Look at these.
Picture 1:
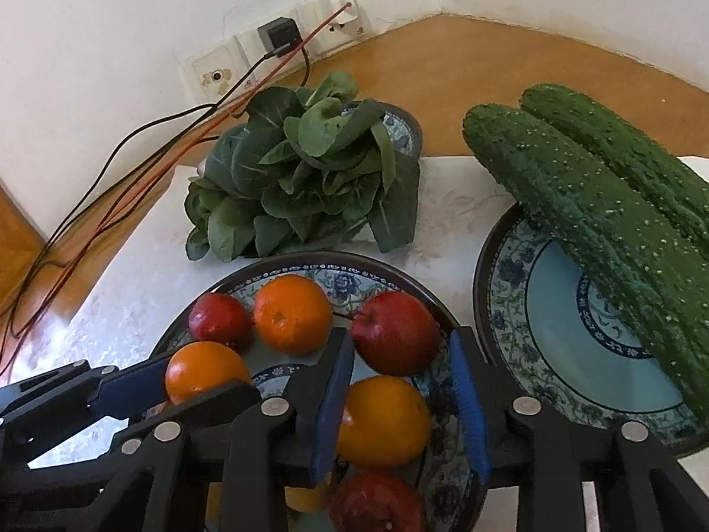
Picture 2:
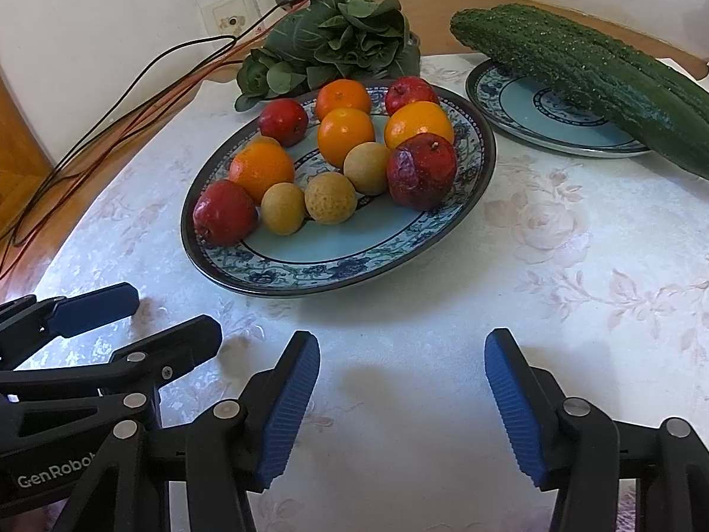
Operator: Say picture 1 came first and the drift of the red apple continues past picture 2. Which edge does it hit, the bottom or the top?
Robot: the top
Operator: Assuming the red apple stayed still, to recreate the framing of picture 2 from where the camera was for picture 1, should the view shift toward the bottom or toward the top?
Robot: toward the bottom
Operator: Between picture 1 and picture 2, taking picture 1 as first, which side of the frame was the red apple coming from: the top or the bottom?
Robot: the bottom
